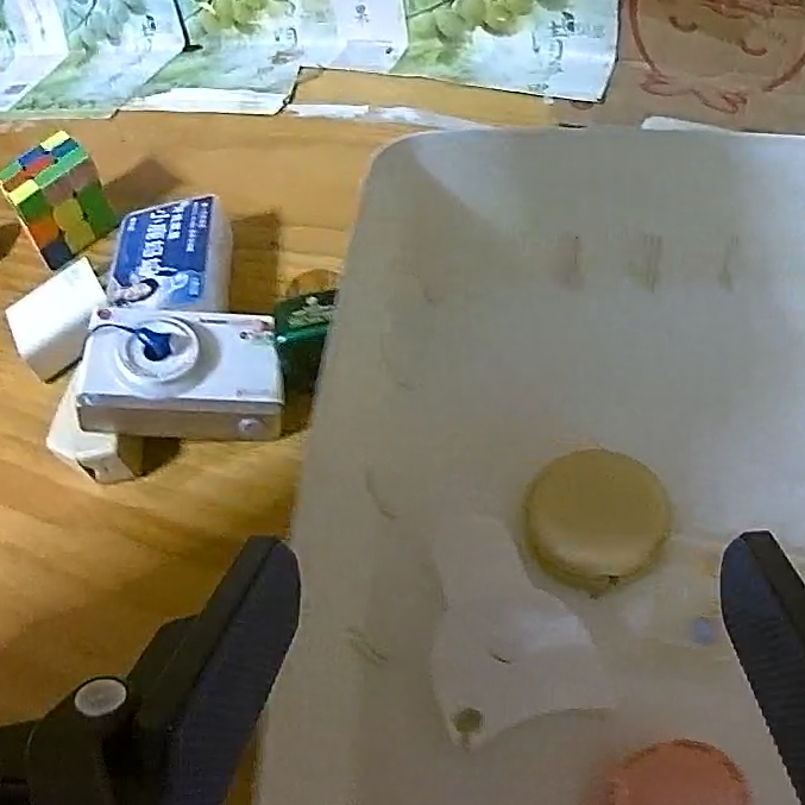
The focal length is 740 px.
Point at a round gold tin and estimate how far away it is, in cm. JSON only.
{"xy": [596, 514], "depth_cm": 26.0}
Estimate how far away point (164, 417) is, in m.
0.275
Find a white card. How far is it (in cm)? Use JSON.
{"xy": [520, 660], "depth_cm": 22.9}
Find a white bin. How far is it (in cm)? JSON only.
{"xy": [740, 178], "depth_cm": 29.8}
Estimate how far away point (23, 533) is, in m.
0.272
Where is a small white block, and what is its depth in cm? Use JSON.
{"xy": [56, 327], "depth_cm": 31.6}
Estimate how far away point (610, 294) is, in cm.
34.4
